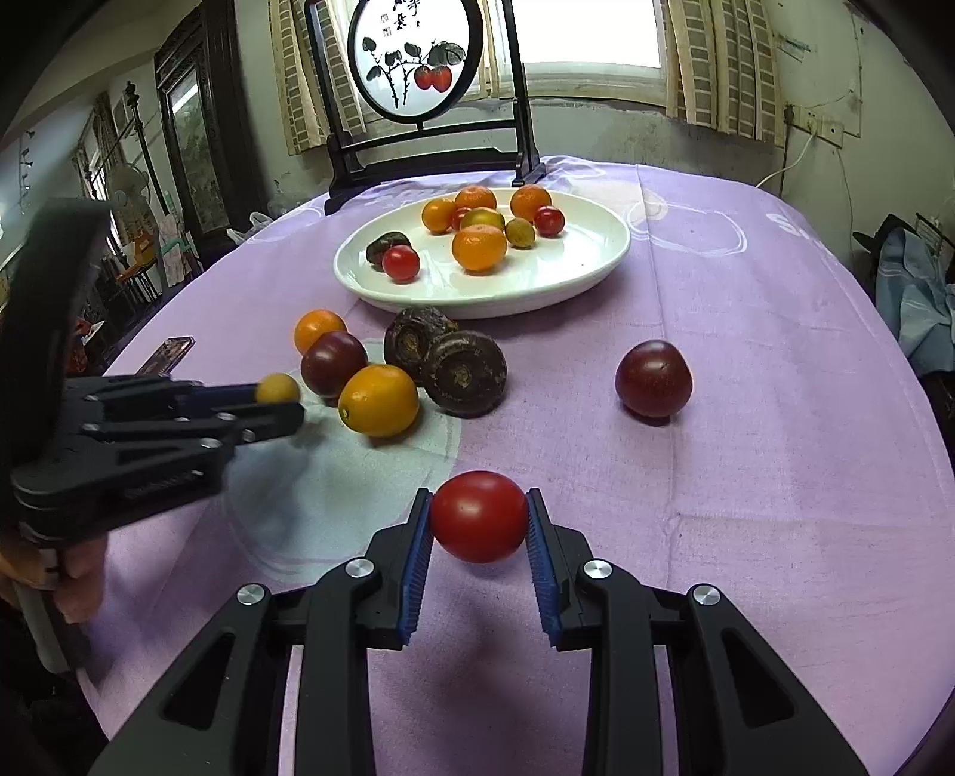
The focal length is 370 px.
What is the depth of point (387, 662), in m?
0.114
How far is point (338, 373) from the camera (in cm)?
19.8
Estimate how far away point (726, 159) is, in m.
0.709
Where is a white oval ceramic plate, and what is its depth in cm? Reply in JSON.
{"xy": [565, 265], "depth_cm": 28.3}
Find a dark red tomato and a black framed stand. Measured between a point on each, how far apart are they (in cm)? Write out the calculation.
Dark red tomato: at (478, 510), depth ≈ 10.3 cm
Black framed stand: at (353, 176), depth ≈ 55.9 cm
Gap across the image ≈ 51.6 cm
Depth gap = 55.9 − 10.3 = 45.6 cm
Straight-line distance = √(gap across the image² + depth gap²) = √(51.6² + 45.6²) = 68.9 cm
